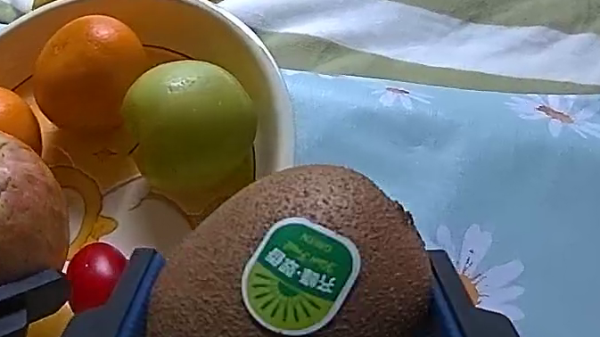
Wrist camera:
Approaching the red tomato seen at (98, 263) to sweep it apart from the green fruit seen at (193, 122): come at it from the left or right, in camera terms?
right
Which direction word would mislead someone about where the green fruit seen at (193, 122) is relative to the red tomato seen at (98, 263), left or right?
left
